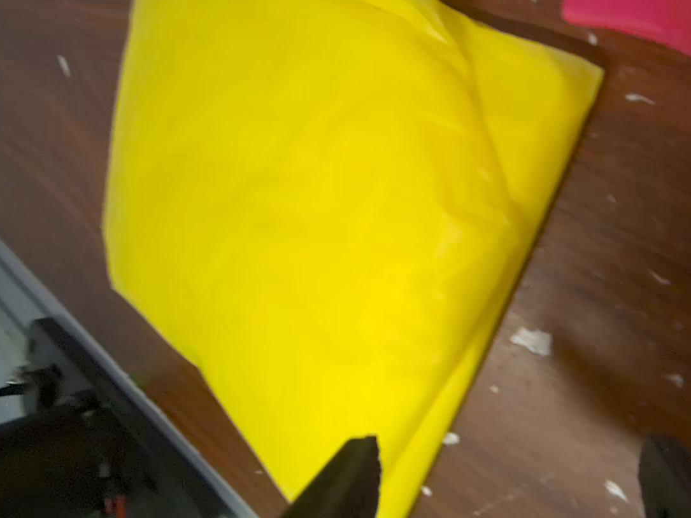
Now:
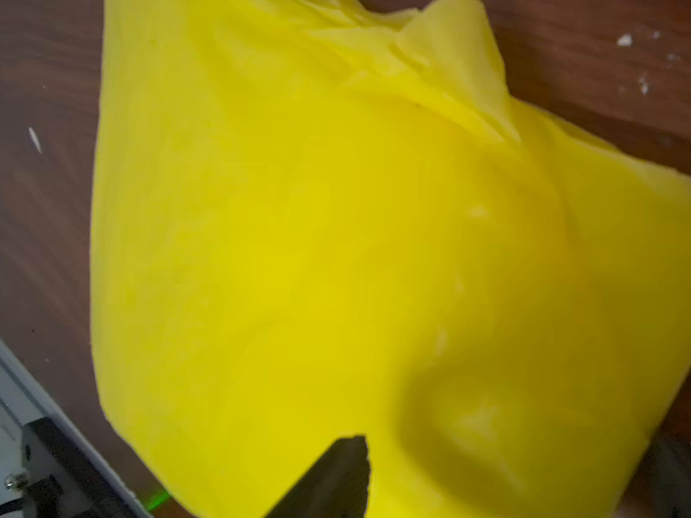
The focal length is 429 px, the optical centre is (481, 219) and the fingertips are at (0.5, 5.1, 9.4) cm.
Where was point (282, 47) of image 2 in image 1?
out of view
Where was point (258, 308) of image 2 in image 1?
[249, 172]
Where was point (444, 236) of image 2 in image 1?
[389, 102]
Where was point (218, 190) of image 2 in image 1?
[224, 80]
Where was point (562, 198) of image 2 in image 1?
[470, 68]
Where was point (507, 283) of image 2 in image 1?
[432, 134]
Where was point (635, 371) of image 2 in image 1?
[516, 195]
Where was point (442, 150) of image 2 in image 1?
[390, 39]
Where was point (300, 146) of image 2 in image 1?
[289, 40]
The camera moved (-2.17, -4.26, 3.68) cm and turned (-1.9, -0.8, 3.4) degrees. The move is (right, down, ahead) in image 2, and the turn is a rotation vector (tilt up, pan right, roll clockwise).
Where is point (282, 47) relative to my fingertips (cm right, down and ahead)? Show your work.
Match in image 1: out of view, so can't triangulate
Depth ≈ 11.5 cm
Right of the camera ≈ -5.4 cm
Down from the camera ≈ -4.3 cm
From the fingertips = (right, down, depth) − fingertips = (-5.4, -4.3, 11.5) − (0.5, 5.1, 9.4) = (-5.9, -9.4, 2.1) cm
Between the fingers? no
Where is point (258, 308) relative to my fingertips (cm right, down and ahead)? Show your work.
Match in image 1: (249, 172)
Lens distortion: small
Corrected for the turn = (249, 172) rotated by (1.9, 0.8, -3.4) degrees = (253, 172)
Disparity in y = 172 − 308 = -136 px
Pixels from centre = 172 − 219 = -47 px
Depth = (focal length × move down − pixels from centre × move ahead) ÷ disparity = (429 × (-4.26) − (-47) × 3.68) ÷ (-136) = (-1827.54 − (-172.96)) ÷ (-136) = -1654.58 ÷ (-136) = 12.2 cm
Right of the camera = (x − centre x) × depth ÷ focal length = (258 − 481) × 12.2 ÷ 429 = -6.3 cm
Down from the camera = (y − centre y) × depth ÷ focal length = (308 − 219) × 12.2 ÷ 429 = 2.5 cm
From the fingertips = (right, down, depth) − fingertips = (-6.3, 2.5, 12.2) − (0.5, 5.1, 9.4) = (-6.8, -2.6, 2.8) cm
Between the fingers? no
